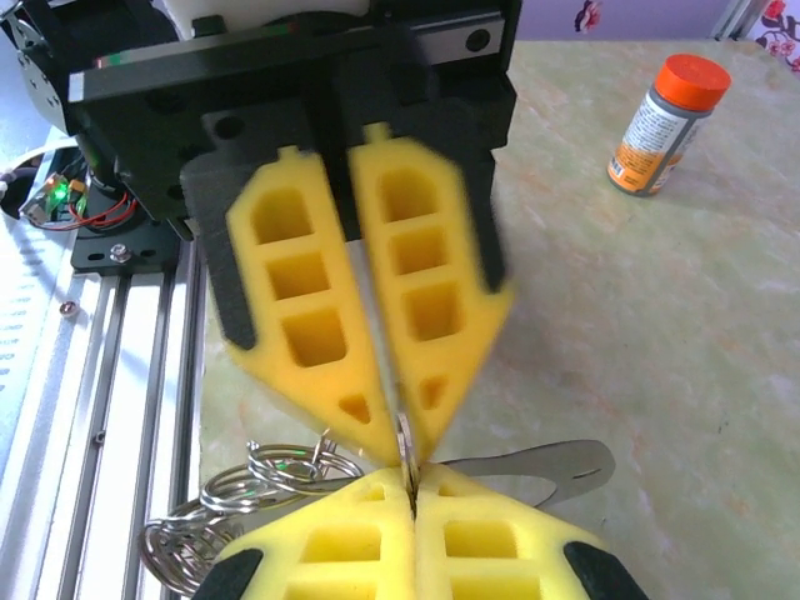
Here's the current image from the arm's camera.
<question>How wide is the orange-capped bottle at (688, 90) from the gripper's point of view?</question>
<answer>~1.9 in</answer>
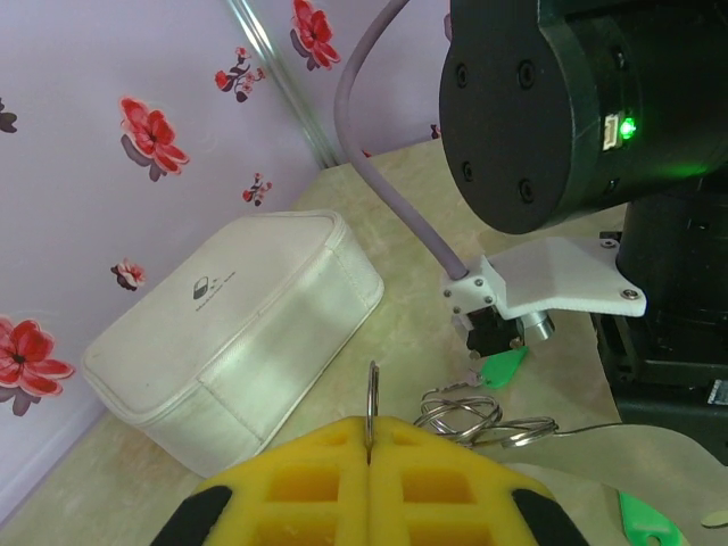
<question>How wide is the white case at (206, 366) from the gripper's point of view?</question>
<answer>~9.2 in</answer>
